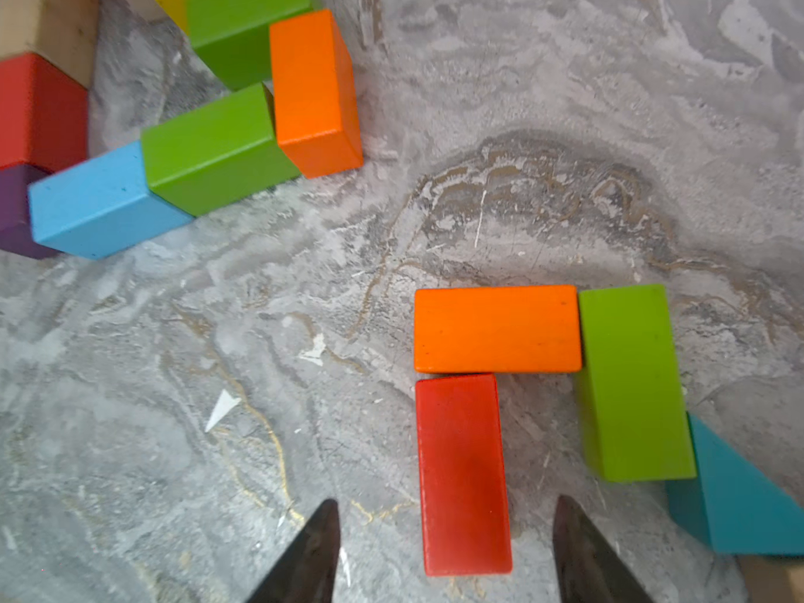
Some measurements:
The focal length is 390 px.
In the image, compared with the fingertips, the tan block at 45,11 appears higher.
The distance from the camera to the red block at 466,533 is 13.1 cm.
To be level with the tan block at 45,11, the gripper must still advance 17.9 cm.
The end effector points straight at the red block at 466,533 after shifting 0.5 cm to the right and 3.6 cm down.
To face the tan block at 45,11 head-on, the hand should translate 21.2 cm to the left and 12.1 cm up.
